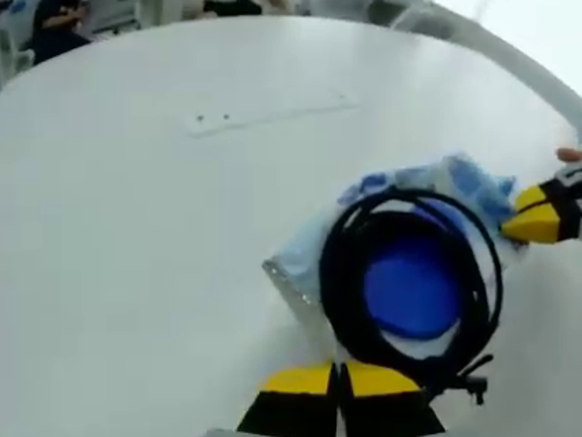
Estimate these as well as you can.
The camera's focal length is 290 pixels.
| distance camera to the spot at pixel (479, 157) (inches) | 16.1 |
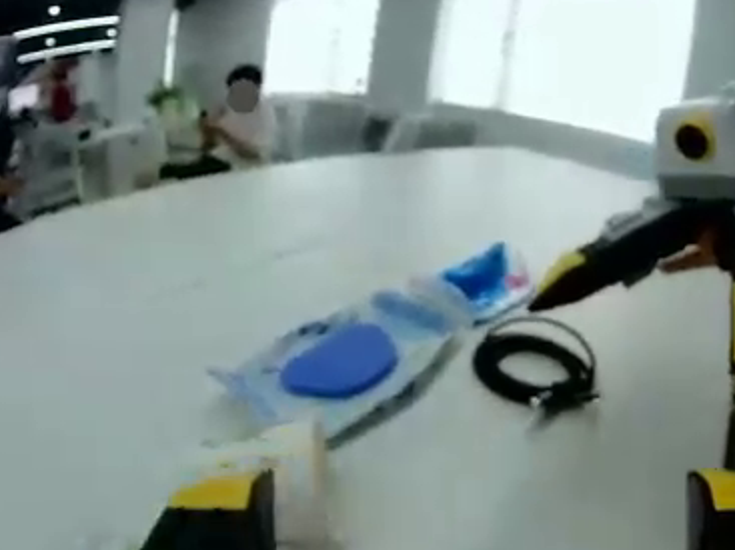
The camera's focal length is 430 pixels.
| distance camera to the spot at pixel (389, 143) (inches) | 59.5 |
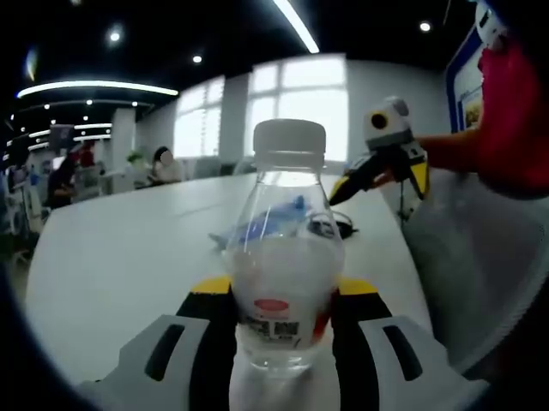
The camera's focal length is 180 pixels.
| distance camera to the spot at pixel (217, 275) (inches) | 9.1 |
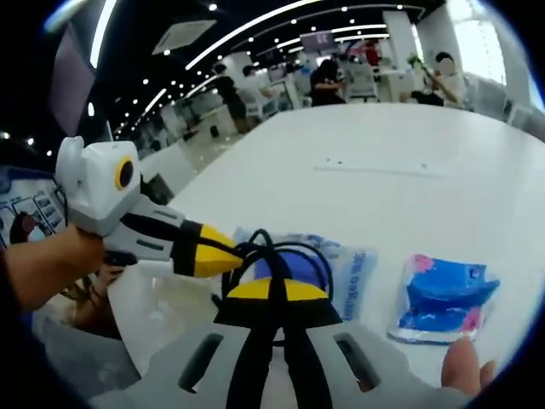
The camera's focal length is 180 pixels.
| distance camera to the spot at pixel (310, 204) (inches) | 12.6 |
